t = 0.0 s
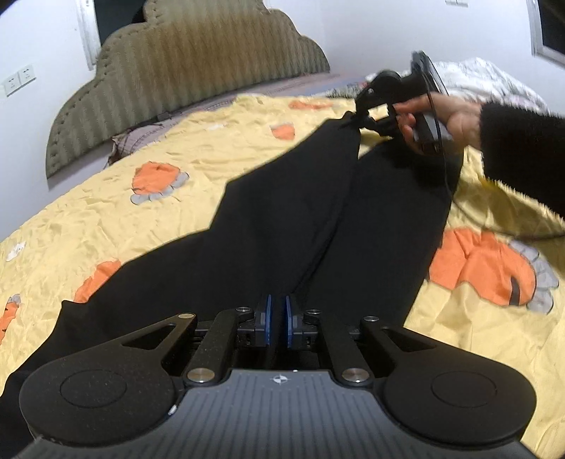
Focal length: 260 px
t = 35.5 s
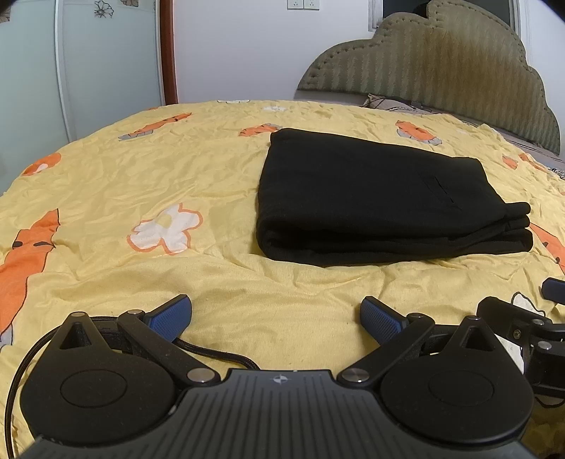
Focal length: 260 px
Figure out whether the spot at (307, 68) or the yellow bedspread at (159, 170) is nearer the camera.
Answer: the yellow bedspread at (159, 170)
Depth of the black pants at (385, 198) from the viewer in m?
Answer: 0.197 m
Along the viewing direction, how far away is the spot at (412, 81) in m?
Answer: 1.107 m
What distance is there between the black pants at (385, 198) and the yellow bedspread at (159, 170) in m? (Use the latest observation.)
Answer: 0.254 m
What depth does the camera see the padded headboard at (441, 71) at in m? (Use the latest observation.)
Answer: 1.029 m
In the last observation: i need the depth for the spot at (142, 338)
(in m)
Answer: 0.073 m
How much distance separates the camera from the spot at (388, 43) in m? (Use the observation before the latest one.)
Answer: 1.454 m
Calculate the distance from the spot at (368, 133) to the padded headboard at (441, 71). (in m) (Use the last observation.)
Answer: 1.195 m
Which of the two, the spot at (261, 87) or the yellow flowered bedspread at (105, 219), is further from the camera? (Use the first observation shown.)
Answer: the spot at (261, 87)
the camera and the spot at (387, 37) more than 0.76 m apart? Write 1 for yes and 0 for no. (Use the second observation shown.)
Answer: 1
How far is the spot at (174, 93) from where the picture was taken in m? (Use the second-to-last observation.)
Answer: 1.129 m
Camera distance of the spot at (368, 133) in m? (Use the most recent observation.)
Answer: 0.431 m
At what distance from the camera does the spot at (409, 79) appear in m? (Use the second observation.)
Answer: 1.101 m
